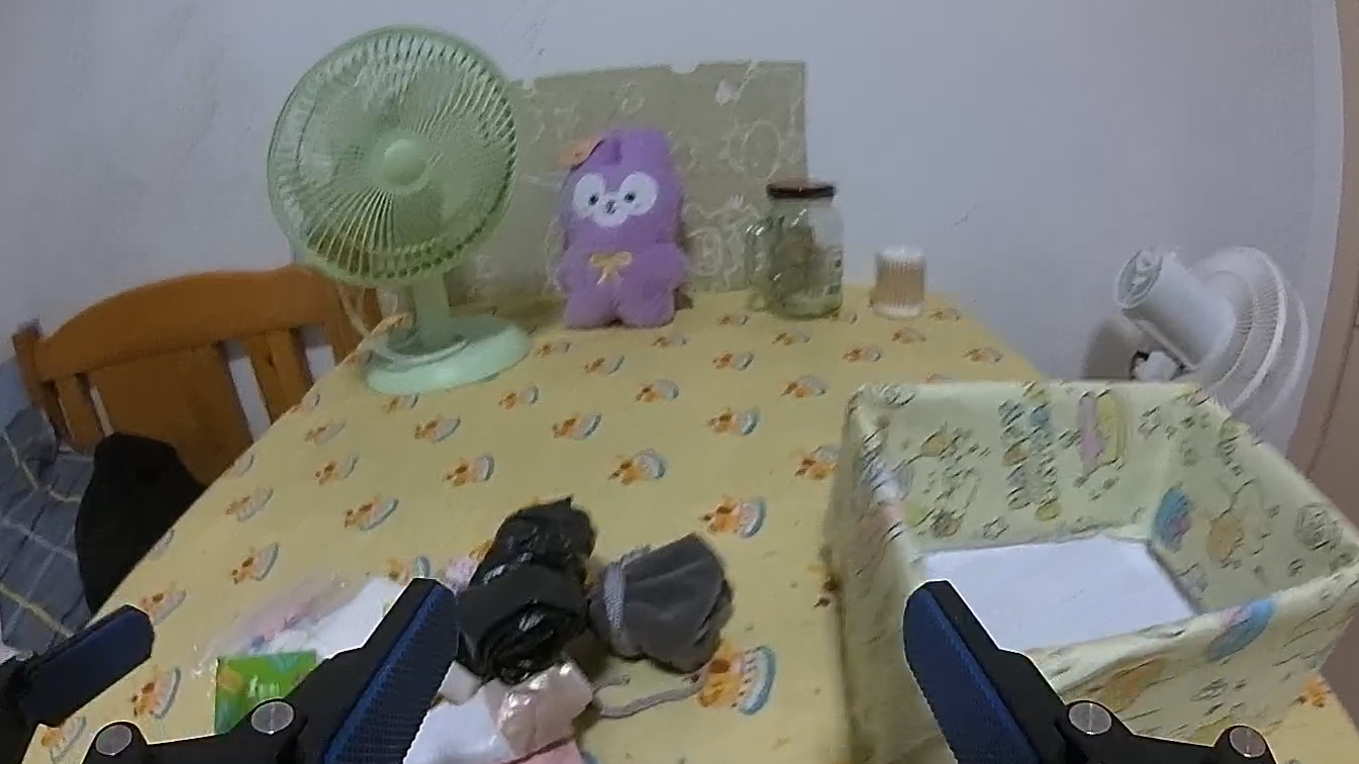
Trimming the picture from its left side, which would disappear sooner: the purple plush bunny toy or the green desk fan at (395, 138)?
The green desk fan
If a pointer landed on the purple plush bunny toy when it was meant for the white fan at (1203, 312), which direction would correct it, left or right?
Right
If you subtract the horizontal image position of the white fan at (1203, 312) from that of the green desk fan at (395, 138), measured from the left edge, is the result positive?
No
